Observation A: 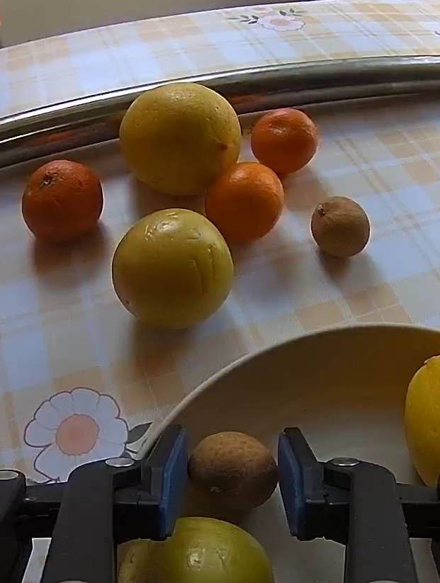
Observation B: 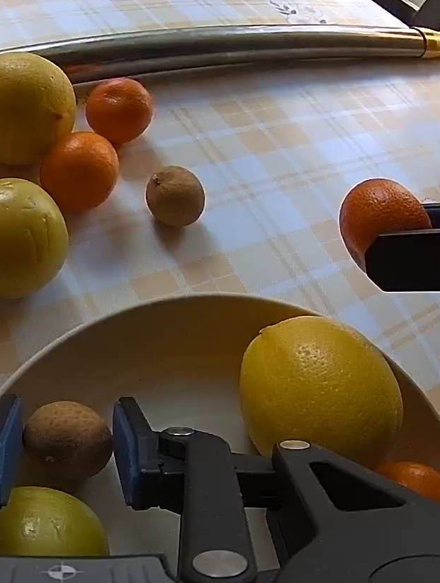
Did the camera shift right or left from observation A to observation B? right
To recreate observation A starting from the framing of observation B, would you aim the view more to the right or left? left
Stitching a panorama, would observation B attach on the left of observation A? no
